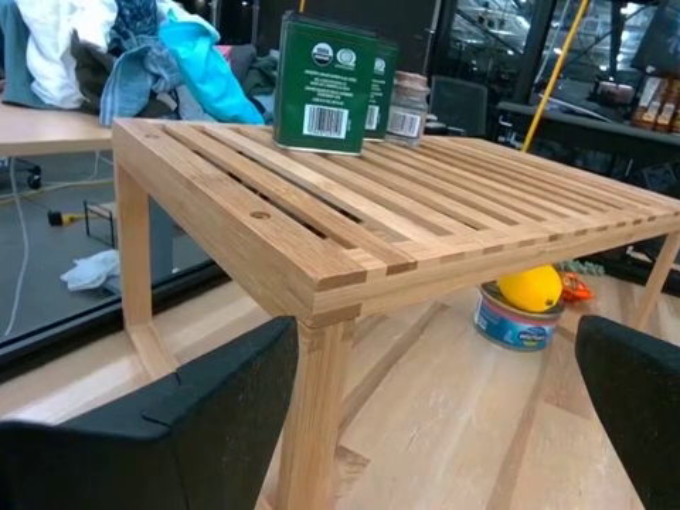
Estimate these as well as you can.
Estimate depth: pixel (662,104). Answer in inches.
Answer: 42.8 in
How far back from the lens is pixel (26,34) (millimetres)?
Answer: 1246 mm
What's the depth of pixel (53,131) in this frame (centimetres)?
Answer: 105.2 cm
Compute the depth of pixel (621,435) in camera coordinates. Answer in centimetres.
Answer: 8.3 cm
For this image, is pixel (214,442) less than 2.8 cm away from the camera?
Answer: no
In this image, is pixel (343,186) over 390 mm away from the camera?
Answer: no
